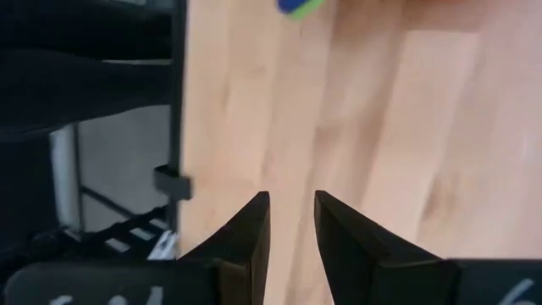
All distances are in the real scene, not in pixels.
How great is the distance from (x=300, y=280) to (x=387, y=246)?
22.3 cm

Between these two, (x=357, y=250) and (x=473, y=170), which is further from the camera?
(x=473, y=170)

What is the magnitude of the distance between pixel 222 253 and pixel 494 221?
7.96 inches

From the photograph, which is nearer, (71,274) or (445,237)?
(71,274)

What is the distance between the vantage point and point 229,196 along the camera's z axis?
0.28 metres

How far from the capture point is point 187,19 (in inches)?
10.53

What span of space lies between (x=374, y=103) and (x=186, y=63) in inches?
7.33

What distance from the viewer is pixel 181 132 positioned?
0.983ft

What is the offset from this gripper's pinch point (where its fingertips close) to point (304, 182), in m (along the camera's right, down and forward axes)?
(0.022, 0.007, 0.131)

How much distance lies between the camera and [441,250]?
7.83 inches

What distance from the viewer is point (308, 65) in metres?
0.22

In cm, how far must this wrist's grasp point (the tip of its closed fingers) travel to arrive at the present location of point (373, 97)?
12.9

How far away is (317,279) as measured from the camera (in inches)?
9.98

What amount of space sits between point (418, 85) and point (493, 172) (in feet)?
0.24

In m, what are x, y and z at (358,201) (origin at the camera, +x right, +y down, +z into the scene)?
(0.074, 0.038, 0.221)

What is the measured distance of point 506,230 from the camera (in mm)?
178

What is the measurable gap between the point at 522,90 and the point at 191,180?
0.28 m

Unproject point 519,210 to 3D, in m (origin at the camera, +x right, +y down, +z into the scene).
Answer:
(0.161, 0.036, 0.173)

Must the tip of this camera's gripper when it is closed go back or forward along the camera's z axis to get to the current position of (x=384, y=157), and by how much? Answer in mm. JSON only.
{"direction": "forward", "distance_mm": 96}

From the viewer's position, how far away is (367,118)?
0.674 feet

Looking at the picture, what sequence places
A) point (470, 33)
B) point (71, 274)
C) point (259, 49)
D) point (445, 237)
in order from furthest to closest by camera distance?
point (259, 49) > point (445, 237) > point (470, 33) > point (71, 274)

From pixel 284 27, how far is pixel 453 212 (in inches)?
7.39

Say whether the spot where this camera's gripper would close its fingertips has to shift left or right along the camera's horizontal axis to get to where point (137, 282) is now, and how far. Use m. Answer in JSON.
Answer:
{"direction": "left", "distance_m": 0.027}

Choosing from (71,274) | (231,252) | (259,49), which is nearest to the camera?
(71,274)

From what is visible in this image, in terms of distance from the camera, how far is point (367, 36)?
0.20 meters

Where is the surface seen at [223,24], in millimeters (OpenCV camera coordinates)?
(-39, -118, 249)

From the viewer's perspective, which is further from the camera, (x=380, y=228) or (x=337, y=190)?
(x=337, y=190)
